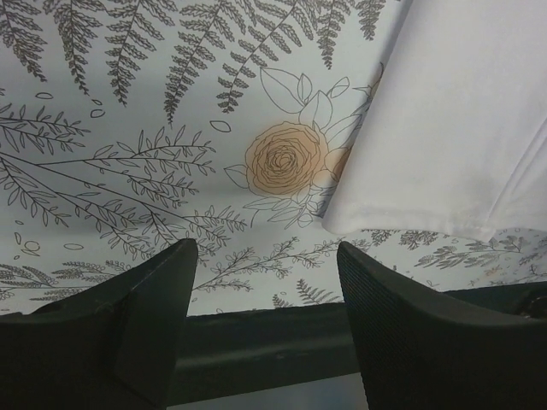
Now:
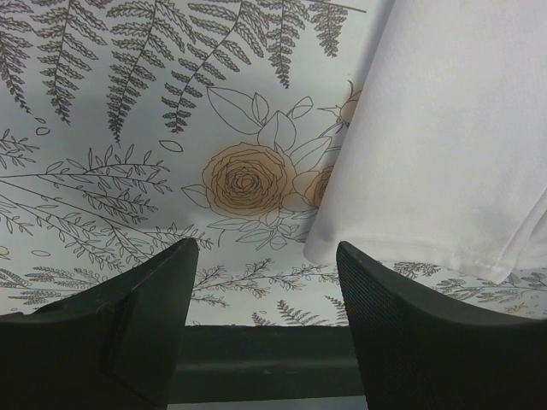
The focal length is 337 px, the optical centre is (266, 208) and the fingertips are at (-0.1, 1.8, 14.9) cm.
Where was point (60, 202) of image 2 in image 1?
[102, 189]
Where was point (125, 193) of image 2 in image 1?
[169, 176]
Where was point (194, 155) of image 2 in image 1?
[240, 135]
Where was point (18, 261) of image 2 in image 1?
[48, 257]
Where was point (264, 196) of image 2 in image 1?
[298, 174]
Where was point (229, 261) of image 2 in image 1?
[258, 242]
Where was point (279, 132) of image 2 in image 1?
[318, 111]
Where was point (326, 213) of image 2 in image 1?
[343, 191]
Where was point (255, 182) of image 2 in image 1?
[291, 160]
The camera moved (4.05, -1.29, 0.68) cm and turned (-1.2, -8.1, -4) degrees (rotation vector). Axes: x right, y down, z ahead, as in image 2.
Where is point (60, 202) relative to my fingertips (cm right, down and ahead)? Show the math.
In image 1: (102, 189)
Lens distortion: small
With the camera's turn undone = (102, 189) rotated by (1.2, 8.1, 4) degrees = (159, 174)
Shift in x = 159 - 60 = 99 px
Pixels from centre = 159 - 266 = -107 px
Depth = (focal length * move right - pixels from centre * move ahead) / shift = (337 * 4.05 - (-107) * 0.68) / 99 = (1364.85 - (-72.76)) / 99 = 1437.61 / 99 = 14.5 cm
Right of the camera ~ -9.1 cm
Down from the camera ~ -0.2 cm
From the fingertips = (right, down, depth) - fingertips = (-9.1, -0.2, 14.5) - (-0.1, 1.8, 14.9) = (-9.0, -2.0, -0.4) cm
Between the fingers? no
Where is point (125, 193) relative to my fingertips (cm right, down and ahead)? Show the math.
In image 1: (169, 176)
Lens distortion: small
With the camera's turn undone = (169, 176) rotated by (1.2, 8.1, 4) degrees = (221, 165)
Shift in x = 221 - 125 = 96 px
Pixels from centre = 221 - 266 = -45 px
Depth = (focal length * move right - pixels from centre * move ahead) / shift = (337 * 4.05 - (-45) * 0.68) / 96 = (1364.85 - (-30.6)) / 96 = 1395.45 / 96 = 14.5 cm
Right of the camera = (x - centre x) * depth / focal length = (125 - 266) * 14.5 / 337 = -6.1 cm
Down from the camera = (y - centre y) * depth / focal length = (193 - 208) * 14.5 / 337 = -0.6 cm
From the fingertips = (right, down, depth) - fingertips = (-6.1, -0.6, 14.5) - (-0.1, 1.8, 14.9) = (-6.0, -2.4, -0.4) cm
Between the fingers? no
